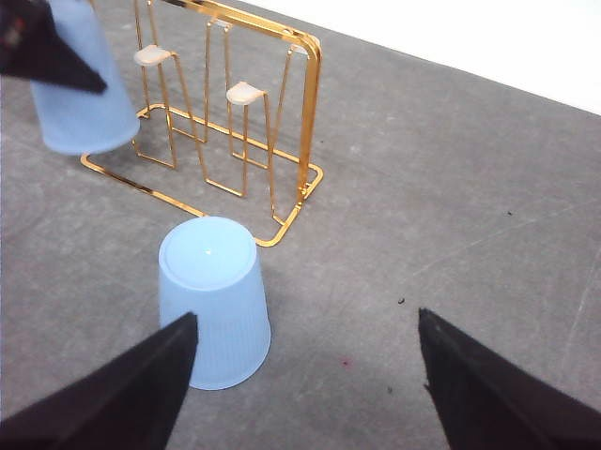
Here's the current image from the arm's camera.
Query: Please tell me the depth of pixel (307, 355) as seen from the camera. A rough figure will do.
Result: 33 centimetres.
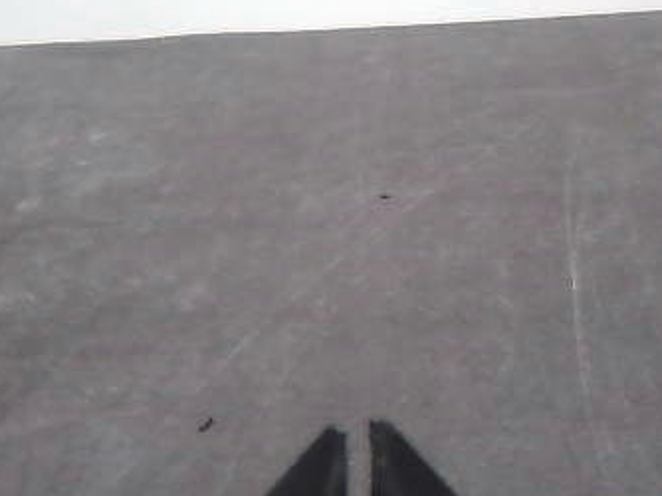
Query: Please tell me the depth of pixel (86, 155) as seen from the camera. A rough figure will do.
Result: 52 centimetres.
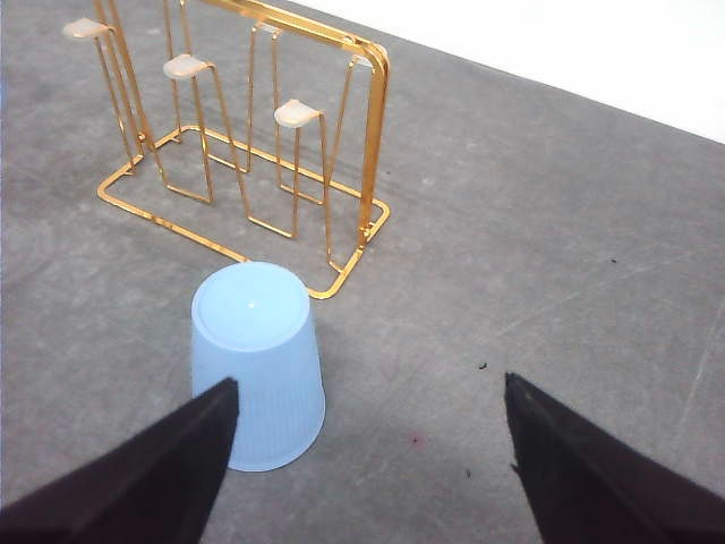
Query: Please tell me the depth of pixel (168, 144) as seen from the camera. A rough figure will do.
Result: 49 centimetres.
